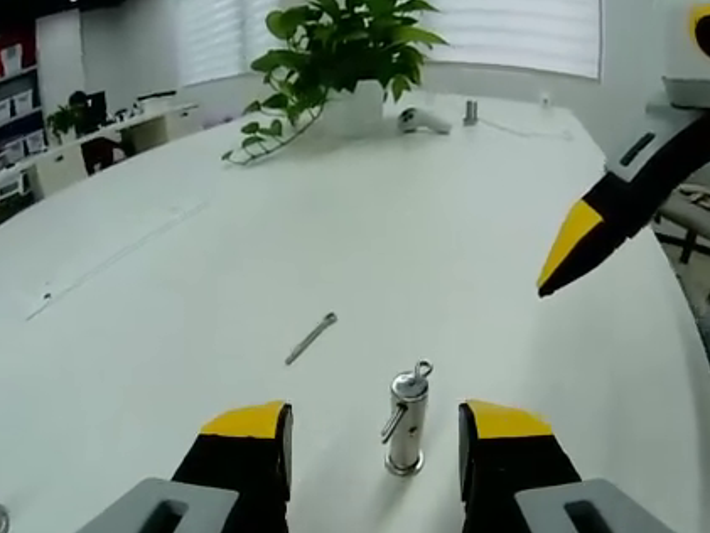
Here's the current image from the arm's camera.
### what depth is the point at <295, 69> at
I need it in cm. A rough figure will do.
61 cm

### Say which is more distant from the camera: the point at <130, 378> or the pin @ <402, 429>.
the point at <130, 378>

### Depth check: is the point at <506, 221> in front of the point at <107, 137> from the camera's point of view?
yes

